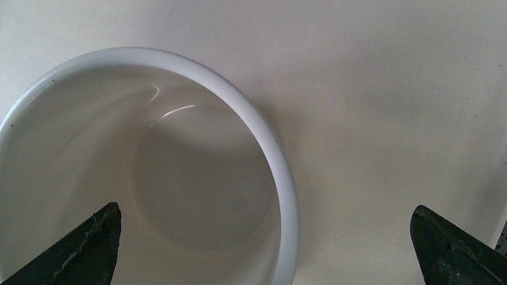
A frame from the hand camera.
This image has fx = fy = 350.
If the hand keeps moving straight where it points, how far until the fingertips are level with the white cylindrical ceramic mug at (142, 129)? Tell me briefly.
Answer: Approx. 8.4 centimeters.
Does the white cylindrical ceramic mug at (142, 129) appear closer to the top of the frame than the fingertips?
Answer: Yes.
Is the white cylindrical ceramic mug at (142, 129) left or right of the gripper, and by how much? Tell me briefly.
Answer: 5.8 centimeters to the left, approximately.
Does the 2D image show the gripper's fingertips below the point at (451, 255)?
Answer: No.
